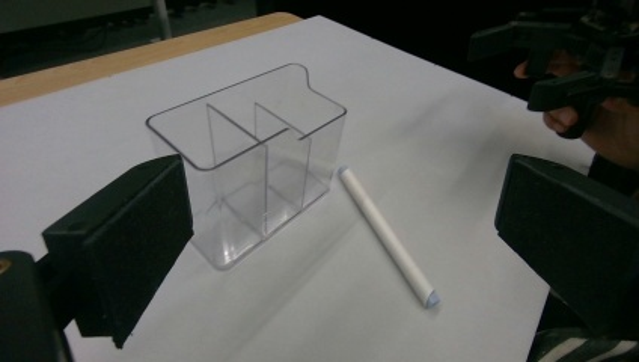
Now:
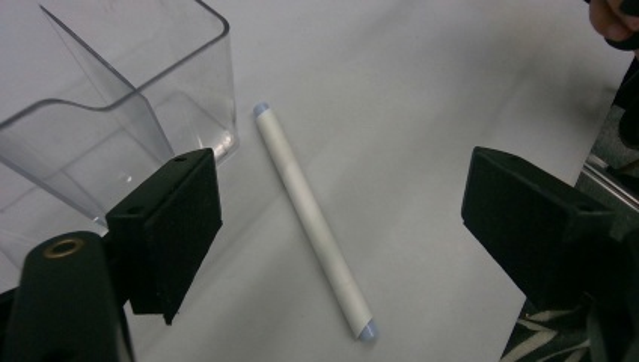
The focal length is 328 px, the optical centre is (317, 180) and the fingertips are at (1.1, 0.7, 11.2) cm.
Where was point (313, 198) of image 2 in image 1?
[384, 218]
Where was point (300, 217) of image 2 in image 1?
[376, 231]
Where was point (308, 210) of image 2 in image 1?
[381, 224]
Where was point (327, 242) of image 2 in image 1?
[396, 243]
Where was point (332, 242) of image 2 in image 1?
[399, 243]
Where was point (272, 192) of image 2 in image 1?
[354, 218]
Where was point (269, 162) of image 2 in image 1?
[350, 200]
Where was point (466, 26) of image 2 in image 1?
[470, 126]
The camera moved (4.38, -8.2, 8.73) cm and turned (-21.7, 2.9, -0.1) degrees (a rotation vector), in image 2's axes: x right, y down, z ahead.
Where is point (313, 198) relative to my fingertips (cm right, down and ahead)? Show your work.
In image 1: (384, 218)
Lens distortion: small
With the camera's turn undone = (384, 218) rotated by (21.7, -2.9, 0.1) degrees = (368, 92)
Parallax in y = 92 − 198 = -106 px
Pixels from centre = 92 − 180 = -88 px
Depth = (focal length × move down − pixels from centre × move ahead) / parallax = (328 × (-8.2) − (-88) × 8.73) / (-106) = (-2689.6 − (-768.24)) / (-106) = -1921.36 / (-106) = 18.1 cm
Right of the camera = (x − centre x) × depth / focal length = (313 − 317) × 18.1 / 328 = -0.2 cm
Down from the camera = (y − centre y) × depth / focal length = (198 − 180) × 18.1 / 328 = 1.0 cm
Offset = (right, down, depth) − fingertips = (-0.2, 1.0, 18.1) − (1.1, 0.7, 11.2) = (-1.3, 0.3, 6.9) cm
Would the fingertips close on that exact spot? no
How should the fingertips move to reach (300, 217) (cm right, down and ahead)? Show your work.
In image 1: (376, 231)
Lens distortion: small
With the camera's turn undone = (376, 231) rotated by (21.7, -2.9, 0.1) degrees = (360, 105)
Parallax in y = 105 − 217 = -112 px
Pixels from centre = 105 − 180 = -75 px
Depth = (focal length × move down − pixels from centre × move ahead) / parallax = (328 × (-8.2) − (-75) × 8.73) / (-112) = (-2689.6 − (-654.75)) / (-112) = -2034.85 / (-112) = 18.2 cm
Right of the camera = (x − centre x) × depth / focal length = (300 − 317) × 18.2 / 328 = -0.9 cm
Down from the camera = (y − centre y) × depth / focal length = (217 − 180) × 18.2 / 328 = 2.1 cm
Offset = (right, down, depth) − fingertips = (-0.9, 2.1, 18.2) − (1.1, 0.7, 11.2) = (-2.0, 1.4, 7.0) cm
Would the fingertips close on that exact spot? no
